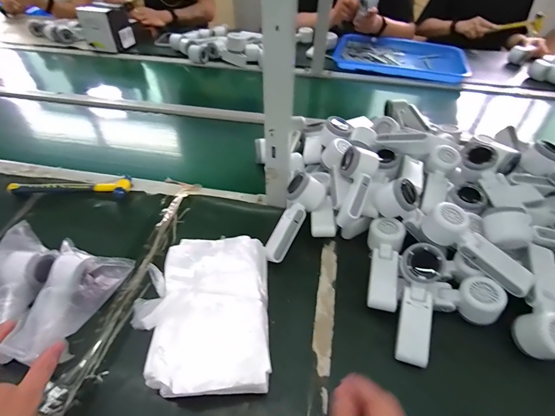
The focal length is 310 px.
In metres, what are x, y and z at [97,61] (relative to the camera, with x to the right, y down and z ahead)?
(-0.714, -0.579, 1.246)

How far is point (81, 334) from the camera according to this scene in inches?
18.26

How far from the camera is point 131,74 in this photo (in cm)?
129.9

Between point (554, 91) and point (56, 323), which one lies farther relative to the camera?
point (554, 91)

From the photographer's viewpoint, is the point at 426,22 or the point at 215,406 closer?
the point at 215,406

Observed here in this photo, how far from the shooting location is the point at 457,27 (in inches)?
52.84

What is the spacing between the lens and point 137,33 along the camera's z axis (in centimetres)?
135.6

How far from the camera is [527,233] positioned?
47.8cm

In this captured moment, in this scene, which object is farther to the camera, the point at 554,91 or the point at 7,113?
the point at 7,113

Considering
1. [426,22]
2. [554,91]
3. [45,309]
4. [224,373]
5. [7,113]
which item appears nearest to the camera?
[224,373]

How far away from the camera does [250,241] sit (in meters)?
0.530

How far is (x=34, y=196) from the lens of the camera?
0.665 metres

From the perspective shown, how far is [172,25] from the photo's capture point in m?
1.405

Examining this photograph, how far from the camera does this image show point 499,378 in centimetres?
43.5

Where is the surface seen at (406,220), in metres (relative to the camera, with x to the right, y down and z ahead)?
(0.222, 0.022, 0.541)

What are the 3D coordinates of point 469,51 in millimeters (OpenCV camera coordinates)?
(845, -690, 1380)

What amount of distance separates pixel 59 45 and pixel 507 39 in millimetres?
1948

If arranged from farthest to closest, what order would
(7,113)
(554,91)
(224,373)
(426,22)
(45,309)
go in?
(426,22)
(7,113)
(554,91)
(45,309)
(224,373)

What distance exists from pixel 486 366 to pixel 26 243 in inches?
28.42

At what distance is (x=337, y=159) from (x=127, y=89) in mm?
1196

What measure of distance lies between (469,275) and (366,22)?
1.052m

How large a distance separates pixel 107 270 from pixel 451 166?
643 mm

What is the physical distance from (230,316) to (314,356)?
13.4cm
